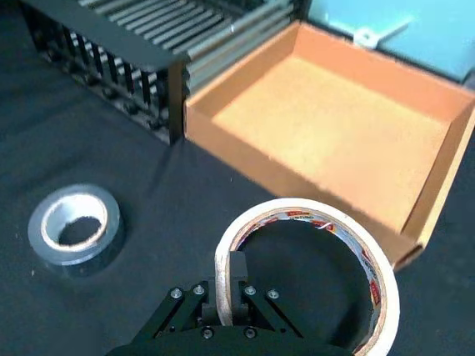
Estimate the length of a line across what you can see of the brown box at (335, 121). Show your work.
Actual span ≈ 20.0 cm
Endpoints: (238, 62), (448, 189)
Apparent span = sqrt((448 - 238)^2 + (189 - 62)^2) = 245 px
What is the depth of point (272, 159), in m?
0.243
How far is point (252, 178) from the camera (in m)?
0.271
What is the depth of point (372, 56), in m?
0.343
